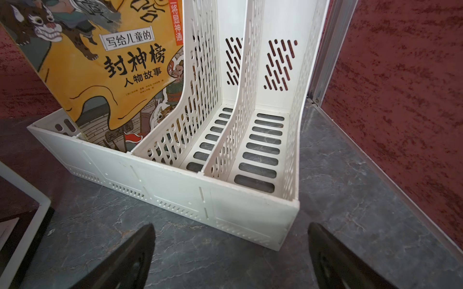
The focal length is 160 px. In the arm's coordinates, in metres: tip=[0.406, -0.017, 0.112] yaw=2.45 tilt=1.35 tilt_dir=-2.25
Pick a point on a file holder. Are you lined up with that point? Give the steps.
File holder: pixel (175, 180)
Going straight down, the gripper lands at: (235, 282)
Error right in the picture ≈ -0.054 m
Error up in the picture ≈ 0.056 m
Picture right, in the arm's axes = (cos(yaw), sin(yaw)) = (cos(2.45), sin(2.45)) = (-0.770, 0.638)
Picture up, in the arm's axes = (-sin(yaw), cos(yaw)) = (-0.638, -0.770)
Move = error right × picture right + error up × picture up = -0.054 × (-0.770, 0.638) + 0.056 × (-0.638, -0.770) = (0.006, -0.078) m
Goal = tip + move = (0.406, -0.017) + (0.006, -0.078) = (0.412, -0.095) m
Length of the move = √(0.006² + (-0.078)²) = 0.078 m
Lined up (within 0.02 m)? 0.078 ≥ 0.02, so no
